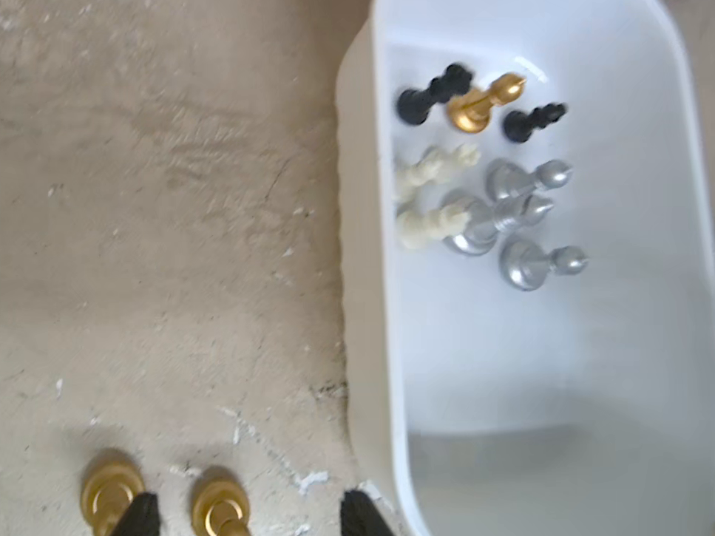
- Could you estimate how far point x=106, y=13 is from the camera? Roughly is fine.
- 207 mm
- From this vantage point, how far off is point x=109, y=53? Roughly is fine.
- 207 mm
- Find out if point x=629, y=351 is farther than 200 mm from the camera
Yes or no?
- yes
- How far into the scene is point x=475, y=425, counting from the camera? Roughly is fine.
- 275 mm
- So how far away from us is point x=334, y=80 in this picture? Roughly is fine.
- 257 mm
